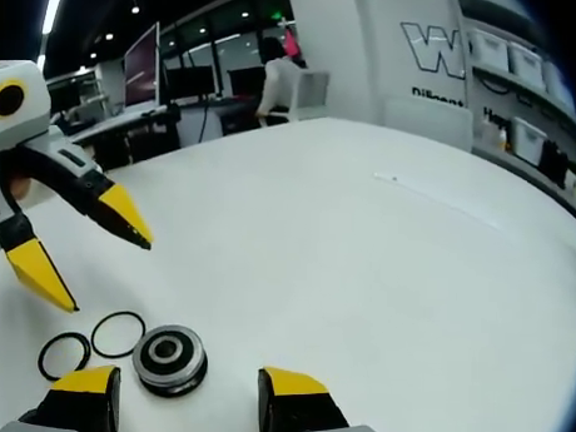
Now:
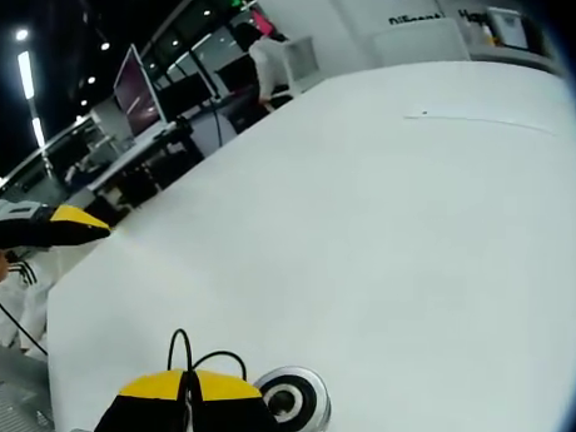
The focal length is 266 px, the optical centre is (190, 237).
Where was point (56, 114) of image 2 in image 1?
[62, 58]
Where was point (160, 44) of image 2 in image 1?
[188, 26]
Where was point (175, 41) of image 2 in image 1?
[203, 29]
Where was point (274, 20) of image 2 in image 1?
[303, 46]
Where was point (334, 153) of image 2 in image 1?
[296, 184]
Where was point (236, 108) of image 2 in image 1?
[230, 112]
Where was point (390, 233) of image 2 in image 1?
[311, 265]
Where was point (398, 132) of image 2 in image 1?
[363, 186]
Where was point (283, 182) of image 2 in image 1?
[240, 193]
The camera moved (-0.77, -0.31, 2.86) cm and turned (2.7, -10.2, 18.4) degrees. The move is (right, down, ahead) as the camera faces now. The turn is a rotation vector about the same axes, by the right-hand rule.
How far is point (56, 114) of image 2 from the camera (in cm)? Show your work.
In image 1: (62, 58)
Lens distortion: too large to triangulate
Depth by eye ≈ 365.1 cm
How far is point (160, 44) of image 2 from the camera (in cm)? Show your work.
In image 1: (188, 26)
Lens distortion: too large to triangulate
Depth by eye ≈ 330.9 cm
